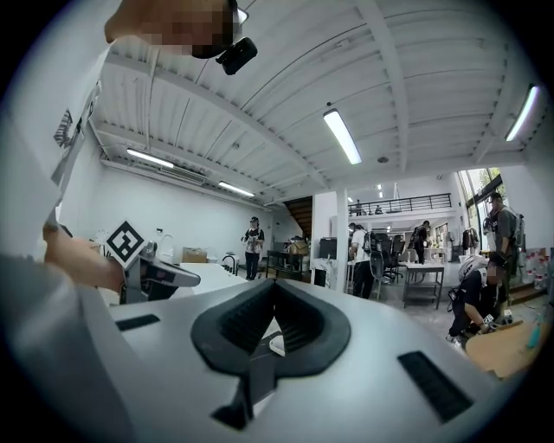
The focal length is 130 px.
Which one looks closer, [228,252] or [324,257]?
[324,257]

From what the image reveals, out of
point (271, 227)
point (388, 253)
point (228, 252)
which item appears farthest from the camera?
point (271, 227)

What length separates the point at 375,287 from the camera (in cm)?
215.8

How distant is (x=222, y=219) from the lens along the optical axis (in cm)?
454.1

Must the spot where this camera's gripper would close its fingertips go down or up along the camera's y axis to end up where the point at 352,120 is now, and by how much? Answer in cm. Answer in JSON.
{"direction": "up", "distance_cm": 143.8}

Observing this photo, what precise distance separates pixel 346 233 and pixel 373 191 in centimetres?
503.7

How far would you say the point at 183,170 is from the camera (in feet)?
9.32

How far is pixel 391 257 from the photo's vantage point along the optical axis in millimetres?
2372

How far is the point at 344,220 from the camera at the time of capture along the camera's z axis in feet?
9.49

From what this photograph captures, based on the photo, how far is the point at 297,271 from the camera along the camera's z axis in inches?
130.99

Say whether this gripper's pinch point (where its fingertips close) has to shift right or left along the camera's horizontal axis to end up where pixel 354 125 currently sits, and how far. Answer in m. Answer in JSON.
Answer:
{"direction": "right", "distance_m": 1.160}

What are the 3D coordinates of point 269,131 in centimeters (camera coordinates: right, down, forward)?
(-12.1, -138.4, 188.2)

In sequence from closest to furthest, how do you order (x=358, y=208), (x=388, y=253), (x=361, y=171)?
1. (x=388, y=253)
2. (x=361, y=171)
3. (x=358, y=208)

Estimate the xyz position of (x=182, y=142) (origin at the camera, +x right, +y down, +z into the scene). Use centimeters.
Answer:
(-193.6, -152.7, 210.8)

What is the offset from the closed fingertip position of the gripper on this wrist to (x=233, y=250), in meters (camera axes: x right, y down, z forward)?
(-1.638, 1.199, 4.581)

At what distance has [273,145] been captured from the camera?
1.99 meters

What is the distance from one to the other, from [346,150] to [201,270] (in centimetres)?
288.0

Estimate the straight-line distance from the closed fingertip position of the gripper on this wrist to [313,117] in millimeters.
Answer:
2133

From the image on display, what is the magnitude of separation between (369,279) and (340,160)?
2.31m

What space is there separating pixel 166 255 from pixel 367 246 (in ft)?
14.79

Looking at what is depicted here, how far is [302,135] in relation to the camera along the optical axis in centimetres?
193.9

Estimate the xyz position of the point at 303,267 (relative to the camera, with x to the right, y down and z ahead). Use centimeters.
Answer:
(72.2, 139.9, 343.7)

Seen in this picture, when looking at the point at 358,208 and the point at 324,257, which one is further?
the point at 358,208

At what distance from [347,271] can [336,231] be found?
164.4cm

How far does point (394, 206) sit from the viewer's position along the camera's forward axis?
5.49m

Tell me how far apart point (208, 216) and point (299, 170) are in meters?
3.33

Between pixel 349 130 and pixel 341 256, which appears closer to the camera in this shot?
pixel 349 130
